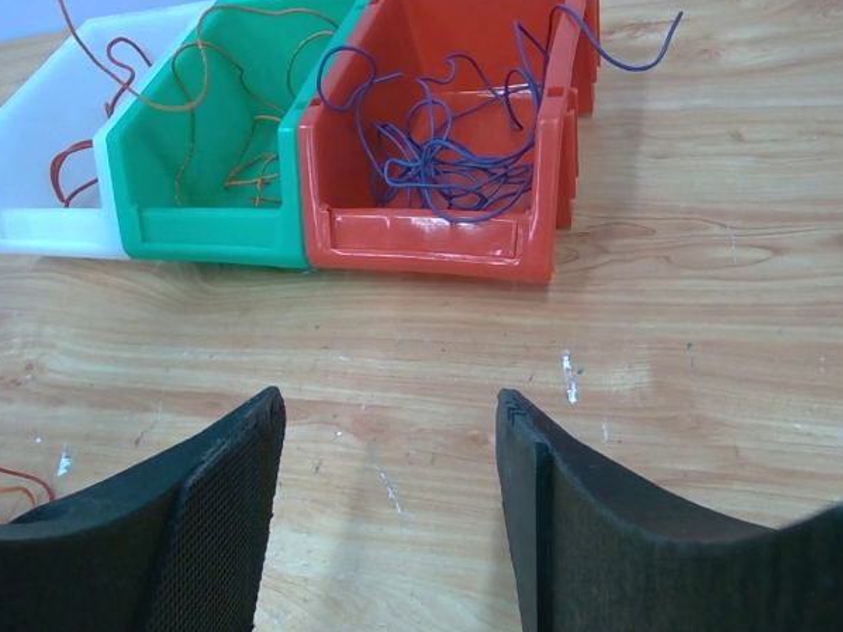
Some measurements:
[request] Do you need to move left to be aligned with the green plastic bin at (207,228)?
a. No
b. Yes
[reply] b.
[request] State whether the white plastic bin at (49,116) appears left or right of the gripper.
a. right
b. left
[reply] b.
[request] How far do the arm's fingertips sit from the red plastic bin at (414,28)?
a. 56.2cm
b. 7.4cm
c. 14.6cm
d. 28.7cm
[reply] d.
